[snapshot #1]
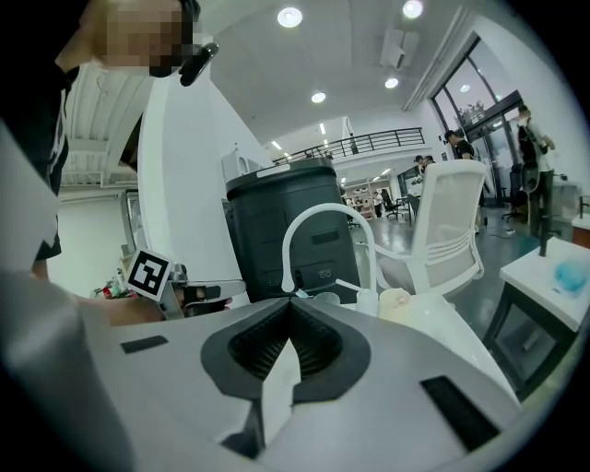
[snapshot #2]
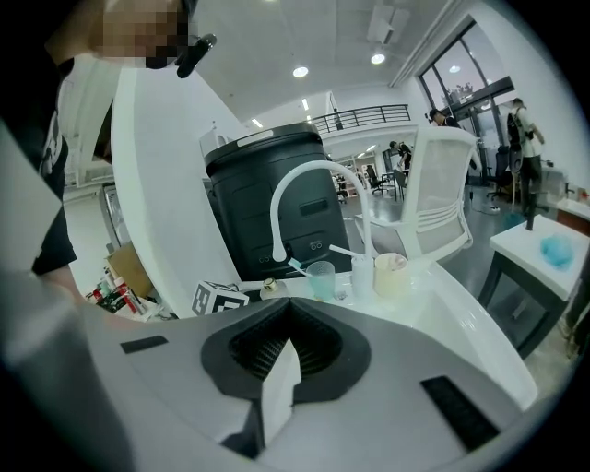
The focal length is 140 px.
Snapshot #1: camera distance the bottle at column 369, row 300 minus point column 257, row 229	-28 centimetres
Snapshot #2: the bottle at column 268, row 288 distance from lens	31 centimetres
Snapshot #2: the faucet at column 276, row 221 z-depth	27 centimetres
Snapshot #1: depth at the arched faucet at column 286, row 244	29 centimetres
